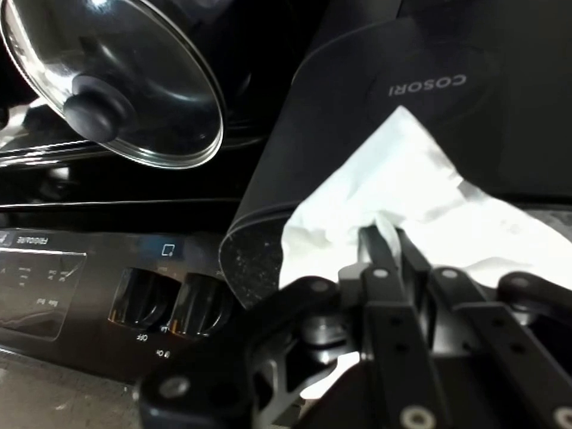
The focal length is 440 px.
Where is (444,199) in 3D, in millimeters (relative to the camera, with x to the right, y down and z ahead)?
(57, -5, 153)

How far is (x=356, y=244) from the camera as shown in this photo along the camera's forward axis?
0.17 metres

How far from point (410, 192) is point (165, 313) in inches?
11.78

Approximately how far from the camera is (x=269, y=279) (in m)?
0.24

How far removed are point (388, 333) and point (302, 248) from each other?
0.293 feet

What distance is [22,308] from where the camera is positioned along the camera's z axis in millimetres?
504

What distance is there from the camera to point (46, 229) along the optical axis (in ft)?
1.87

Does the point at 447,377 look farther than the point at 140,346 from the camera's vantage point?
No

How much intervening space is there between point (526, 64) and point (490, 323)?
13.2cm

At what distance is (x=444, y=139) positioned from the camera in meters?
0.17

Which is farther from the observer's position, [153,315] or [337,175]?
[153,315]

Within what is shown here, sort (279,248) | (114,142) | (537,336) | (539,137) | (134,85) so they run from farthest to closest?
(114,142), (134,85), (279,248), (539,137), (537,336)

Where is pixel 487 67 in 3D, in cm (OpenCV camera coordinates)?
(8.8, -6.4, 18.6)

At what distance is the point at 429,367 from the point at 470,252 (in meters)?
0.08

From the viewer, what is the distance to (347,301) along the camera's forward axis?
120mm

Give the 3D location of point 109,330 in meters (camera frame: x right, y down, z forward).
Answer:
(-0.167, 0.111, 0.428)

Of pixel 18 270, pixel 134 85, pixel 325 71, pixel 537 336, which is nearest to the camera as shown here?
pixel 537 336

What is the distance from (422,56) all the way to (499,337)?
0.522ft

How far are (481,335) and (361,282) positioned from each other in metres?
0.04

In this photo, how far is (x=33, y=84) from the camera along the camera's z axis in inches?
15.92

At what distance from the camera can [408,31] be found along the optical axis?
22.7cm

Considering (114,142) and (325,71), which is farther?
(114,142)

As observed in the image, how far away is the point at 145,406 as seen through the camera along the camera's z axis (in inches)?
3.19
